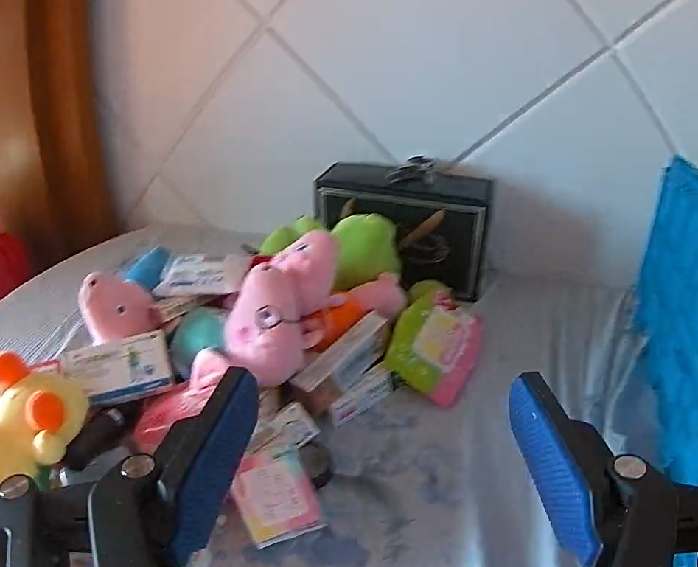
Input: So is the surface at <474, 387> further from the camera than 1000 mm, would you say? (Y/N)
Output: N.
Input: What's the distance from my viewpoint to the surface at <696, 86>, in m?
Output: Approximately 0.515 m.
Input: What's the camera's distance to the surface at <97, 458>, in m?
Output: Approximately 0.372 m.
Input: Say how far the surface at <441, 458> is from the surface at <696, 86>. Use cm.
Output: Approximately 67.4 cm.
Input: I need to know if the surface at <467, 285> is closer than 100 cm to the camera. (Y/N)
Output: Y.
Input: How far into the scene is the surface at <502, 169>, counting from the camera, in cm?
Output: Approximately 71.8 cm.
